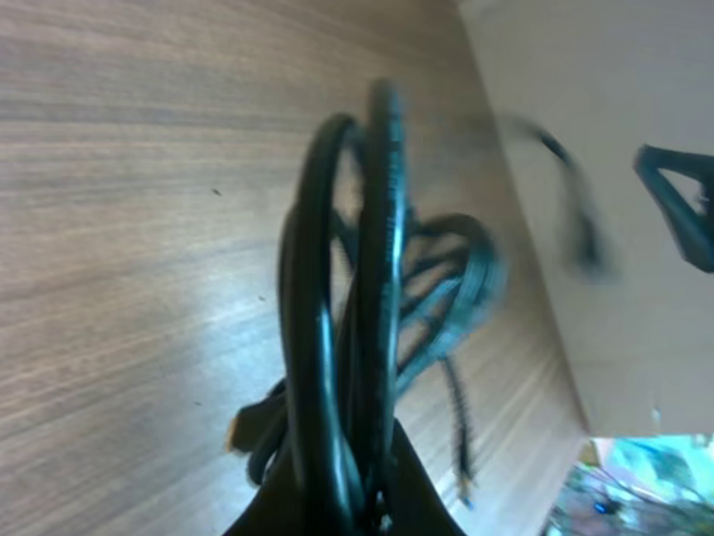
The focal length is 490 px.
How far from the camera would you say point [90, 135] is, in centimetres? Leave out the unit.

30.7

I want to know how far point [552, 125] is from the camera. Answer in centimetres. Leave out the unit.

78.2

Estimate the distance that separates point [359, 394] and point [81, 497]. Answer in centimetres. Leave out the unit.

25.9

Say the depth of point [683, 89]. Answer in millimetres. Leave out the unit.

676

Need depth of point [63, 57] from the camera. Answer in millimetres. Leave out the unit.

304

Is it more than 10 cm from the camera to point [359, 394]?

no

